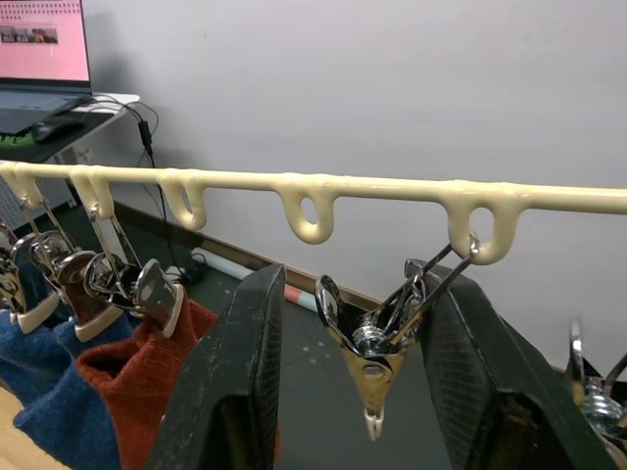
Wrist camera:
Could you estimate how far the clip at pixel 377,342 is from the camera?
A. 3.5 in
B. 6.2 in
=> A
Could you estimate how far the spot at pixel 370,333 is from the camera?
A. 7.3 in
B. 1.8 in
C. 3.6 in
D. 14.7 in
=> C
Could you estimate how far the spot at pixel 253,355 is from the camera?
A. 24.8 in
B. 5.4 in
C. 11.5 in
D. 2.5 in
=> D
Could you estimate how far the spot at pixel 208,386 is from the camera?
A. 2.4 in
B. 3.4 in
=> A
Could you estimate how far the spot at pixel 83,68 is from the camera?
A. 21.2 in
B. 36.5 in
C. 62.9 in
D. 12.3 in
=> B
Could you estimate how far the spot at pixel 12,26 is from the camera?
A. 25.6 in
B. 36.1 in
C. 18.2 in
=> B
